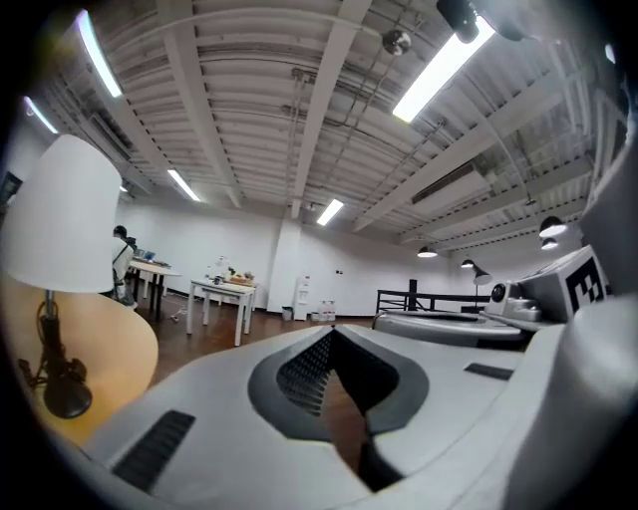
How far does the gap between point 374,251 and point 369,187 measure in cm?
226.1

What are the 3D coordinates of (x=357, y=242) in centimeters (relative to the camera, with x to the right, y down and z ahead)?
(80.8, -21.8, 441.2)

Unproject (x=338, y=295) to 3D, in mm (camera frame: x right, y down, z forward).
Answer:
(222, 1232, 3942)

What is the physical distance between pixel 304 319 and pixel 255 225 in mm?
2621

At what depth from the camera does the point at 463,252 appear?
4.453m

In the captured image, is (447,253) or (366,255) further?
(447,253)

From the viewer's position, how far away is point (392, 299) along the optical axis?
427.9cm

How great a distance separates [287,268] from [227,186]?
88.98 inches

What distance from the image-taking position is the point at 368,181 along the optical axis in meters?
2.616

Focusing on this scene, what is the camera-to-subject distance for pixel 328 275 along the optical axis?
395.0 cm

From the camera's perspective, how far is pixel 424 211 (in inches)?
108.02

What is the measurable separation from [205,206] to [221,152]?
198.5 centimetres

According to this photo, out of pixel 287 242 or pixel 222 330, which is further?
pixel 287 242

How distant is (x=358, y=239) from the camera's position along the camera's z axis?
4.435 m

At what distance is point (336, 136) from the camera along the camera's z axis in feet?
5.770

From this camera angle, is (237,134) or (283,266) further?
(283,266)

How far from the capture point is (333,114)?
1.424m

